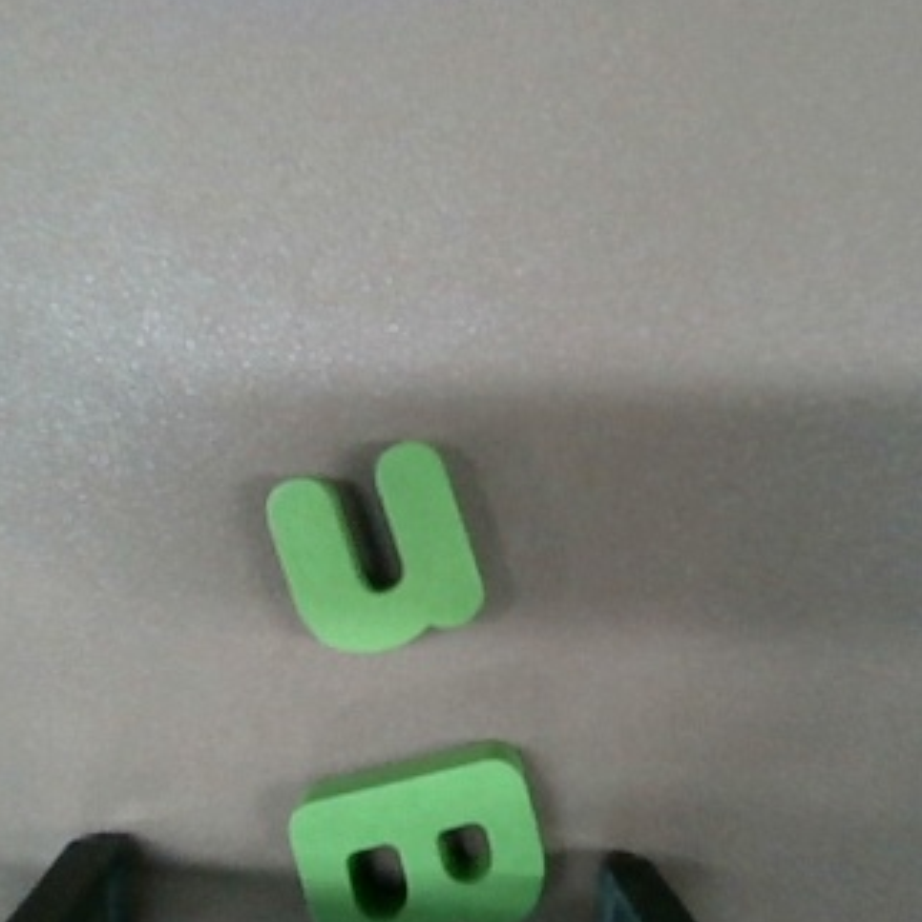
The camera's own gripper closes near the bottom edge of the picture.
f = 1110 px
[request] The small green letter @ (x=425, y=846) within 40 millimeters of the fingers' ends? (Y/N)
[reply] Y
